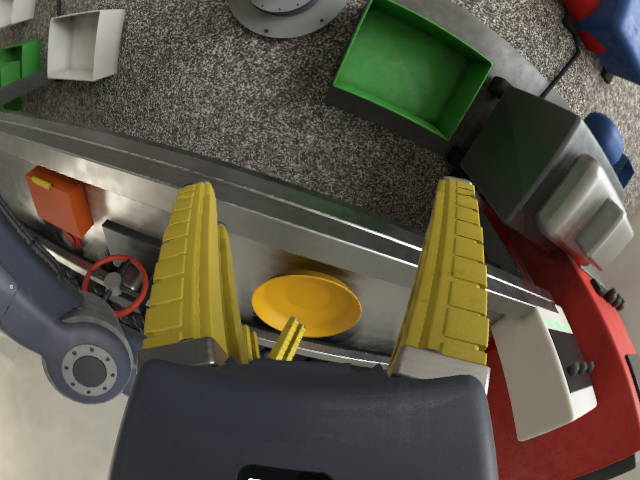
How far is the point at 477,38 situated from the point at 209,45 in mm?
1276

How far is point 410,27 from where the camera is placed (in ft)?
2.709

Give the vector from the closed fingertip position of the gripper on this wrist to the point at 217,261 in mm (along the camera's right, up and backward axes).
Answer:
(-44, -28, 45)

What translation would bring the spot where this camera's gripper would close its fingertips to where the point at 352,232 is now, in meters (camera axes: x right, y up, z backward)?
(0.061, -0.004, -0.354)

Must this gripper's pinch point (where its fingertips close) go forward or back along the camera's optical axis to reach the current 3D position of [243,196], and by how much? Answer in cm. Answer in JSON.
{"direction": "forward", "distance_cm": 31.3}

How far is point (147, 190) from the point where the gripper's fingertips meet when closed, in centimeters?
43.8

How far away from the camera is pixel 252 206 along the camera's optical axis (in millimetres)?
448

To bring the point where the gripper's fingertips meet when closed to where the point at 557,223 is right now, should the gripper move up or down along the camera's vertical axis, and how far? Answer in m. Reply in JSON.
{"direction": "up", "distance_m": 0.035}

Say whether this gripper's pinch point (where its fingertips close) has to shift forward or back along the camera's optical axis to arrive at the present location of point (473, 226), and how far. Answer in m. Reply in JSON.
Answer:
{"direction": "back", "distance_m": 0.055}

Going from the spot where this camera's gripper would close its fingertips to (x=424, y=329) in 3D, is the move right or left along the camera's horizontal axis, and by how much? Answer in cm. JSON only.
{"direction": "right", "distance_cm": 2.6}

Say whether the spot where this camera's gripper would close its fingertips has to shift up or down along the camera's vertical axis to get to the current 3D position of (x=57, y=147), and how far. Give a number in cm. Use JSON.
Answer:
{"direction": "up", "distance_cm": 19.4}

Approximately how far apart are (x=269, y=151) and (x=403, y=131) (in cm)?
70.2

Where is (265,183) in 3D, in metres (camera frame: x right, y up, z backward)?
(-0.111, 0.115, -0.513)

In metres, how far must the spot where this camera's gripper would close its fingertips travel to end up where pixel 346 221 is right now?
0.378

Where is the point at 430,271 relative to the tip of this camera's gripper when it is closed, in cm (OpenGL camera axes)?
(3.3, -2.9, 6.8)

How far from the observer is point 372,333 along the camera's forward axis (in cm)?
80.5

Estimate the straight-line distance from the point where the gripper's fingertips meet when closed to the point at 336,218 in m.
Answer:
0.372

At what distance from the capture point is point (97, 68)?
786 millimetres

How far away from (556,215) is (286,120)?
4.013 ft

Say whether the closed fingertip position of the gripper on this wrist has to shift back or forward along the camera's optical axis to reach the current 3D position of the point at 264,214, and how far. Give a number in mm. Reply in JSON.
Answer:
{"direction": "forward", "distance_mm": 300}
